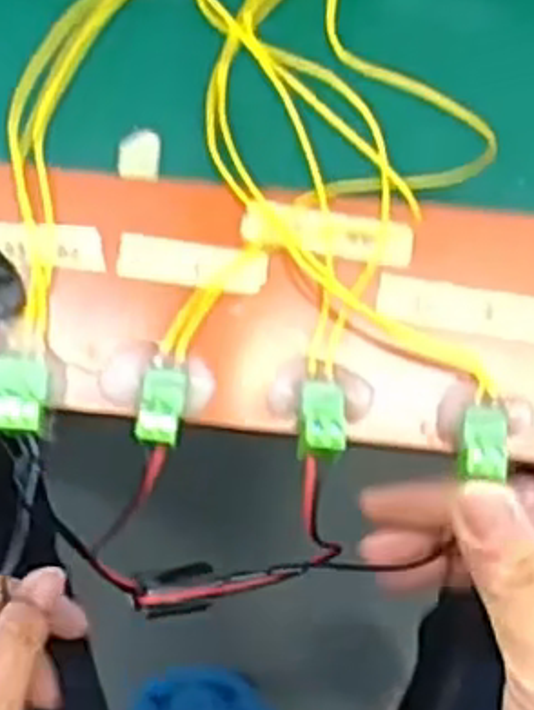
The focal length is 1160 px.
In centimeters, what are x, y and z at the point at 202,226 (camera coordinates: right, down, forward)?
(-2.1, -4.0, 37.2)

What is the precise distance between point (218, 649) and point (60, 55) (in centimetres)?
81.8

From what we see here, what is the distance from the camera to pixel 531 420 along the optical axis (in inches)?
13.54

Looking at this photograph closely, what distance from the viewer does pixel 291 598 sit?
3.514ft

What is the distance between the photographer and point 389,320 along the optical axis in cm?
34.9

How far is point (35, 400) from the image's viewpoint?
0.323 meters

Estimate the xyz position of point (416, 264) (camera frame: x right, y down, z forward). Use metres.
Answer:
(0.044, -0.026, 0.356)

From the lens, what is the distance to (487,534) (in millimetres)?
327

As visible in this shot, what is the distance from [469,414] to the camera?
0.335 meters

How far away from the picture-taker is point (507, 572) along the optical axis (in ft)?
1.071

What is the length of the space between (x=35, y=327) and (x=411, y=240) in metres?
0.115

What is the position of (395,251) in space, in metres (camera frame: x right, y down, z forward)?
(0.037, -0.030, 0.355)

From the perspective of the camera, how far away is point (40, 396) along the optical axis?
0.326 m

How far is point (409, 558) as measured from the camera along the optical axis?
37.2 centimetres
